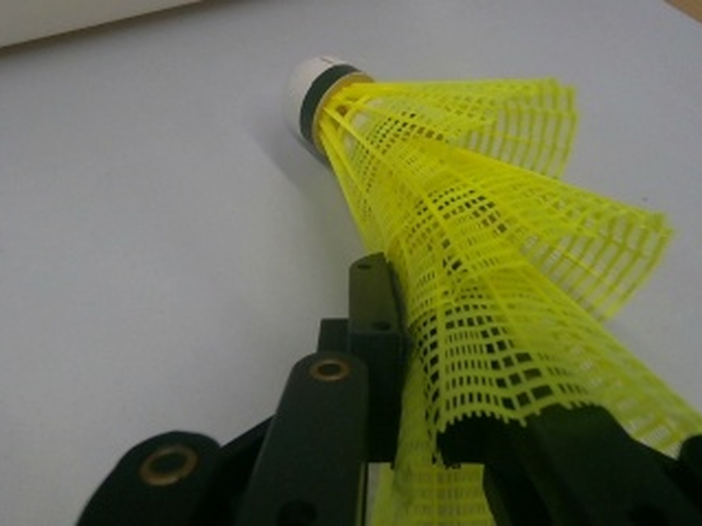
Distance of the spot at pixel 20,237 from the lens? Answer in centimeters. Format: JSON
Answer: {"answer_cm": 12.6}
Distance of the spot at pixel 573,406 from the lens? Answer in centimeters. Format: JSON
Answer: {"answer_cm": 6.2}
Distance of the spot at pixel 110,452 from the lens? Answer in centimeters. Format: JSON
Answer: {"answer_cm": 10.3}
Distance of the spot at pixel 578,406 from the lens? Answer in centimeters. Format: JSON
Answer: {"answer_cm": 6.2}
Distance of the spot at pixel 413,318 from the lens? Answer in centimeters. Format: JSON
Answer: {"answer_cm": 8.3}
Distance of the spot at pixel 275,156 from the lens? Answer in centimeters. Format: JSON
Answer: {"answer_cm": 15.1}
